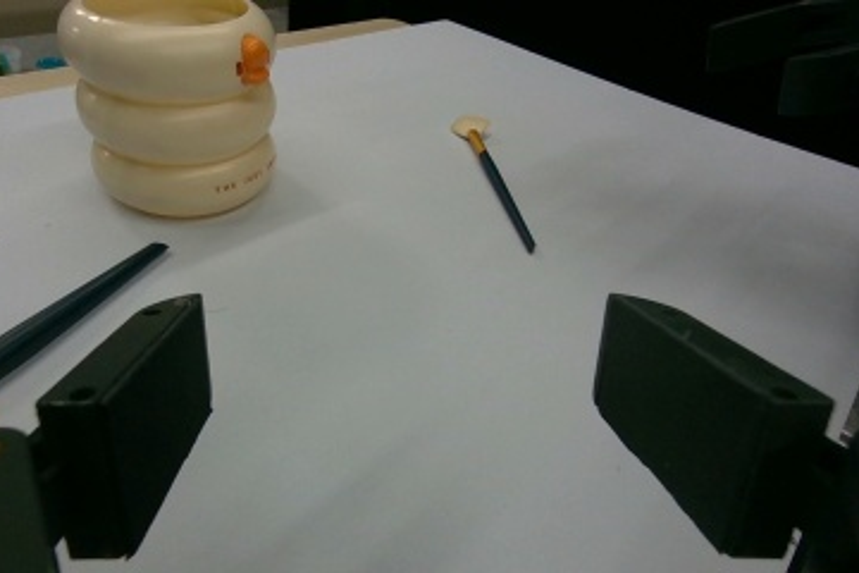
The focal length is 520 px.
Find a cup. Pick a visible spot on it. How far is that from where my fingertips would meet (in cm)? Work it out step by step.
Where the fingertips would meet: pixel (406, 321), depth: about 11.4 cm
Cup: pixel (175, 108), depth: about 24.1 cm
Forward = object depth - fingertip depth = 24.1 - 11.4 = 12.7 cm
Right of the fingertips: about -9.7 cm
Down from the fingertips: about -9.1 cm
Distance = sqrt(forward^2 + right^2 + down^2) = sqrt(12.7^2 + (-9.7)^2 + (-9.1)^2) = 18.4 cm
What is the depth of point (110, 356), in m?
0.075
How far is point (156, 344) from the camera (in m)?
0.078
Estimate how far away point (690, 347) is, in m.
0.077
